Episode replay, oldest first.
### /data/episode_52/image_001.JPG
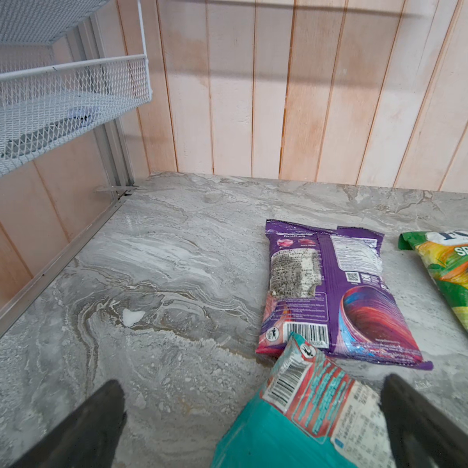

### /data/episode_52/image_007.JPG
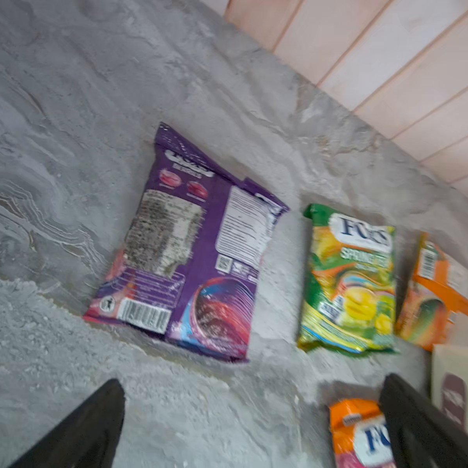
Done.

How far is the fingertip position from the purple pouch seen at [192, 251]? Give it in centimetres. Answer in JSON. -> {"value_cm": 12.8}
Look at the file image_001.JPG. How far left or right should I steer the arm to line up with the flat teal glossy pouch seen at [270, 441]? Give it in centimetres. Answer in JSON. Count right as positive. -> {"right_cm": 1.0}
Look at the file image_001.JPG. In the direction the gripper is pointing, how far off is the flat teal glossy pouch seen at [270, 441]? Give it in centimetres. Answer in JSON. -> {"value_cm": 2.1}
